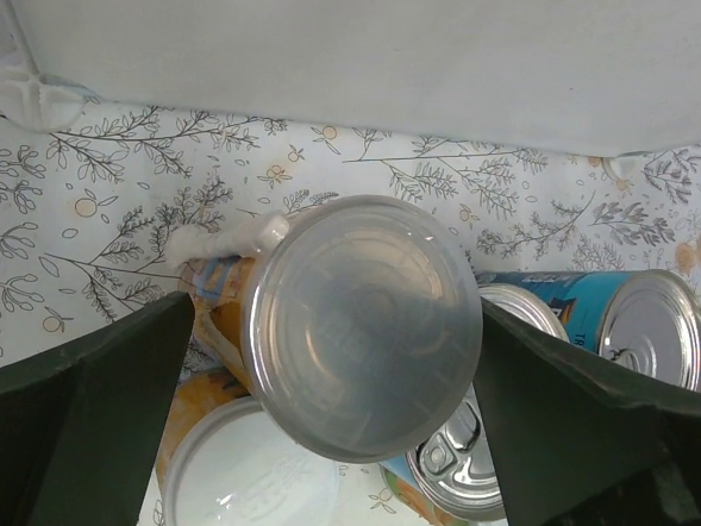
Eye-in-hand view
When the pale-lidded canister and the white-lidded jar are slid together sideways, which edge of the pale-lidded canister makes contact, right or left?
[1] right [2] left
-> [2]
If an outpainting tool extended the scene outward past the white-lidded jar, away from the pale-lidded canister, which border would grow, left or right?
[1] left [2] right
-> [1]
